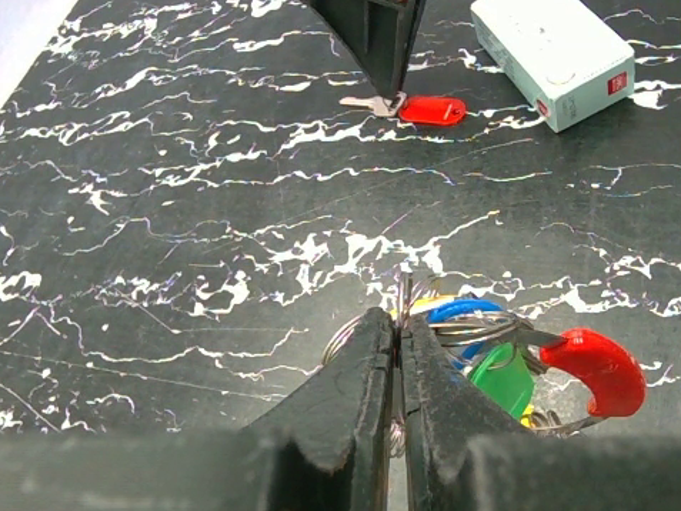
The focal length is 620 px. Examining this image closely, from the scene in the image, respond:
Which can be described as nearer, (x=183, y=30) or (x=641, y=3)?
(x=641, y=3)

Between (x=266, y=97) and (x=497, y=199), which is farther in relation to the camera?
(x=266, y=97)

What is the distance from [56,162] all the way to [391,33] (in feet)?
1.14

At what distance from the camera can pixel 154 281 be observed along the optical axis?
43.9cm

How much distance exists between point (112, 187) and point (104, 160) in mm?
38

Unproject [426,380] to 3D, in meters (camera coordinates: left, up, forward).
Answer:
(-0.014, -0.020, 0.096)

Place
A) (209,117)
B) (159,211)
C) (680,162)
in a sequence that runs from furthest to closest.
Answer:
1. (209,117)
2. (159,211)
3. (680,162)

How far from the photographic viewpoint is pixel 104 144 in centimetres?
55.4

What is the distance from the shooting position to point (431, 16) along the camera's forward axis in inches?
18.57

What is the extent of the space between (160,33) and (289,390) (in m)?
0.43

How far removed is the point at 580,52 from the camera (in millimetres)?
348

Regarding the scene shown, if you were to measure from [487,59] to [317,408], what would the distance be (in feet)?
1.27

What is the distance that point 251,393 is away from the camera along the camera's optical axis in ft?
1.18

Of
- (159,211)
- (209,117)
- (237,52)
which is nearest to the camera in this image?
(159,211)

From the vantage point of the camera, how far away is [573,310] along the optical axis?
11.97 inches

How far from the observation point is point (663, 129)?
1.102 feet

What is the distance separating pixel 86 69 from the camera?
64.3cm

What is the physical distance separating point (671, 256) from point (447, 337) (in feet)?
0.63

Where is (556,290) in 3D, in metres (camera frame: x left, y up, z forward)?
(-0.113, -0.018, 0.314)

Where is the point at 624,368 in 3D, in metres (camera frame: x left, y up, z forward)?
(-0.083, -0.033, 0.173)

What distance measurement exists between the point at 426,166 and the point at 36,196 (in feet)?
1.16

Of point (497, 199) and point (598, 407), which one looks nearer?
point (598, 407)

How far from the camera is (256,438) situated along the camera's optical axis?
35 millimetres
